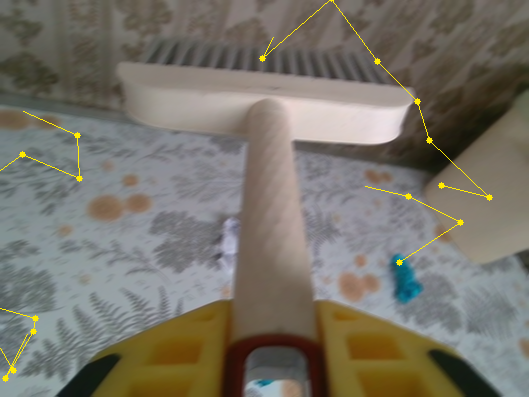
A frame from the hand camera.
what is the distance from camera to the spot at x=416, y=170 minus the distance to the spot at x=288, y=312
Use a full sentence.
The range offset of the spot at x=416, y=170 beyond the spot at x=288, y=312 is 67.5cm.
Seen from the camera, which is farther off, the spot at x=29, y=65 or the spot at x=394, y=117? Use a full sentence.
As for the spot at x=29, y=65 and the spot at x=394, y=117, the farther away is the spot at x=29, y=65.
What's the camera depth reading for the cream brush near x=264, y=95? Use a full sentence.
From where the picture was taken, the cream brush near x=264, y=95 is about 15.2cm away.
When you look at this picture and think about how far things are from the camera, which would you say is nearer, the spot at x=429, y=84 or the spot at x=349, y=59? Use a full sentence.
Between the spot at x=429, y=84 and the spot at x=349, y=59, the lens is nearest to the spot at x=349, y=59.
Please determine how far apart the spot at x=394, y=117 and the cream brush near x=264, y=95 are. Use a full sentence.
The real-world distance between the spot at x=394, y=117 and the cream brush near x=264, y=95 is approximately 6.7cm.
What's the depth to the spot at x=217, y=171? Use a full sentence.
Relative to the camera, the spot at x=217, y=171 sits at a depth of 51.7cm.
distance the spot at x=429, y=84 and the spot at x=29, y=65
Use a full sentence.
Between the spot at x=429, y=84 and the spot at x=29, y=65, the distance is 64.8cm.
